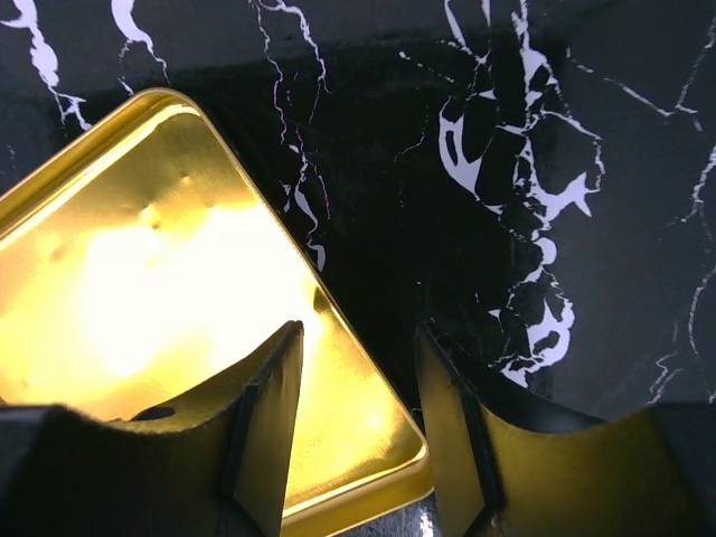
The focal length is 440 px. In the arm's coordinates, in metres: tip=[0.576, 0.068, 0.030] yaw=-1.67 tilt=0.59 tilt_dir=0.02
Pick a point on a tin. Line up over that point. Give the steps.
Tin: pixel (150, 267)
Going straight down, the gripper lands at: (360, 314)
Gap right in the picture ≈ -0.079 m
Gap up in the picture ≈ 0.017 m
Picture right, in the arm's axes = (cos(yaw), sin(yaw)) = (cos(-1.67), sin(-1.67)) = (-0.099, -0.995)
Picture up, in the arm's axes = (-sin(yaw), cos(yaw)) = (0.995, -0.099)
Move = gap right × picture right + gap up × picture up = -0.079 × (-0.099, -0.995) + 0.017 × (0.995, -0.099) = (0.025, 0.077) m
Target = tip + move = (0.576, 0.068) + (0.025, 0.077) = (0.601, 0.145) m
Distance to move = √(0.025² + 0.077²) = 0.081 m
Lined up already (within 0.02 m)? 0.081 ≥ 0.02, so no
